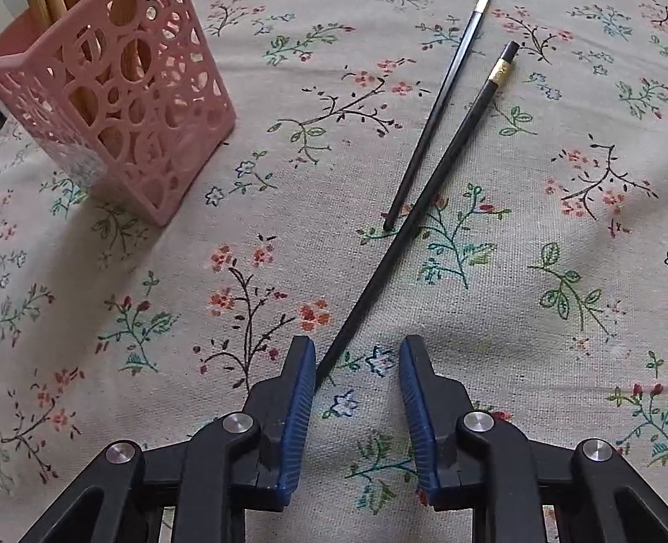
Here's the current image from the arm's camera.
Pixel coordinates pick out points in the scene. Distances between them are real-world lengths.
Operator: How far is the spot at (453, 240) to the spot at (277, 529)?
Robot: 11.9 cm
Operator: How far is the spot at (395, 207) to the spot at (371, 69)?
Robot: 8.6 cm
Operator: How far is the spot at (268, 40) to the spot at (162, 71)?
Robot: 10.3 cm
